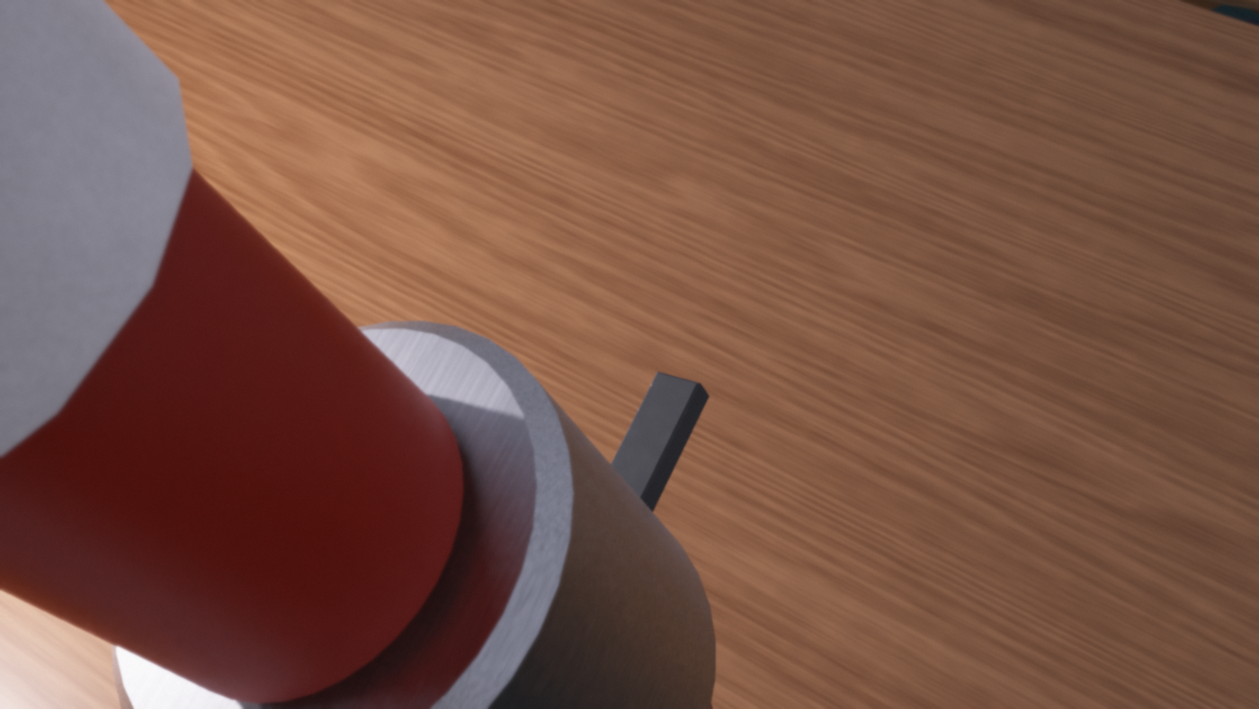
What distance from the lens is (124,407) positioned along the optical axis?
11.8 cm

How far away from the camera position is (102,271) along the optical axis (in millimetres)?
107

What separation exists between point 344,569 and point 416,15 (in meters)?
0.616

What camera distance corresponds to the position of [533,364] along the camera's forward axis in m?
0.570

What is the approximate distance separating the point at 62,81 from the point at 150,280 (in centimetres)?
1.7

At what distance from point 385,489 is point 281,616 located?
0.058ft

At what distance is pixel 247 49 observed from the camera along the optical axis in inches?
27.88

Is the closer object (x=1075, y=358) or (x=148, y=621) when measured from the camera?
(x=148, y=621)

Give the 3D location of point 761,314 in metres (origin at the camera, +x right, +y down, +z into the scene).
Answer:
(0.058, -0.018, 0.584)

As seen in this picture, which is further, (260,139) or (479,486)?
(260,139)

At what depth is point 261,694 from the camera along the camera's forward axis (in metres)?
0.158

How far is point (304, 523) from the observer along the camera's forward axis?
0.140 meters

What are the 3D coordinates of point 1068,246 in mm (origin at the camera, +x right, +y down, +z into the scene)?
(200, -49, 602)

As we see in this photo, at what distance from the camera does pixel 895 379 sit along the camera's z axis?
55.9 centimetres

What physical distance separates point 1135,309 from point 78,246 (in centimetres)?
54.2

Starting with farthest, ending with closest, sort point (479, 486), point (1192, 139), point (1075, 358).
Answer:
point (1192, 139), point (1075, 358), point (479, 486)

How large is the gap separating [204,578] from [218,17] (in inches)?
25.65

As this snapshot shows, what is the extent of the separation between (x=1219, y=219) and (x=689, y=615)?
0.496 m

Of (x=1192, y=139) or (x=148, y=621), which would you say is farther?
(x=1192, y=139)

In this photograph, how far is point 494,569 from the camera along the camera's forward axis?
0.162 metres

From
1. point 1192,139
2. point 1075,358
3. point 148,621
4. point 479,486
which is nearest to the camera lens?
point 148,621

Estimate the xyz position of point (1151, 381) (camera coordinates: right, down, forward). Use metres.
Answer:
(0.218, 0.011, 0.554)

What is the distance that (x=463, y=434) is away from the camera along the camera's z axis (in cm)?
17.5
